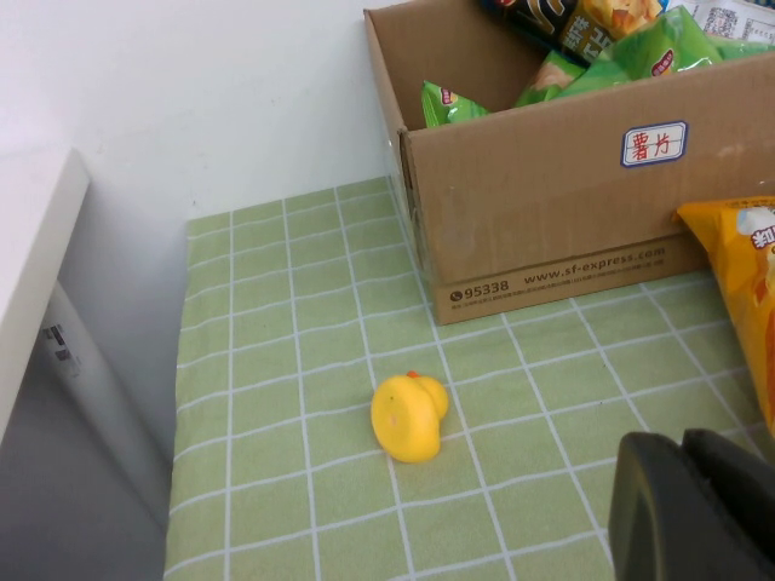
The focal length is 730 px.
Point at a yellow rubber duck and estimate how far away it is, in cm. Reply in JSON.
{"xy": [411, 415], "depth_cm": 41.1}
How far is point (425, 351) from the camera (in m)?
0.484
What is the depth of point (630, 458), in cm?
10.4
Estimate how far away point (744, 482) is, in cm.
9.3
